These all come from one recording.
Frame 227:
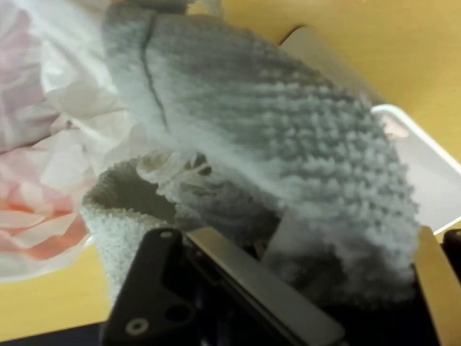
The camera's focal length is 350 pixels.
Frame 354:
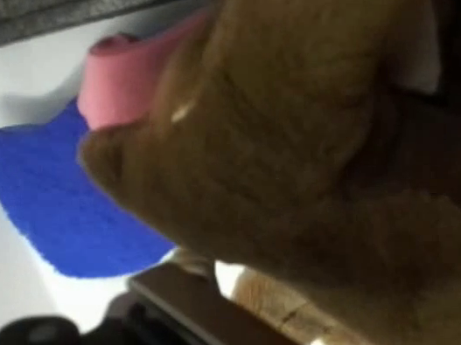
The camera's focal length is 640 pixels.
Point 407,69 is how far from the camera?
0.128 m.
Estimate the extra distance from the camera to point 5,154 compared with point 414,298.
0.118 m.
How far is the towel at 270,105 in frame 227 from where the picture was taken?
0.103 m.
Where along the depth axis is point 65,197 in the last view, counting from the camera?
0.233 m.
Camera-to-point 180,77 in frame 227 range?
0.113 m.
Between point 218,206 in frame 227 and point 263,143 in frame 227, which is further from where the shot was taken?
Point 218,206 in frame 227.
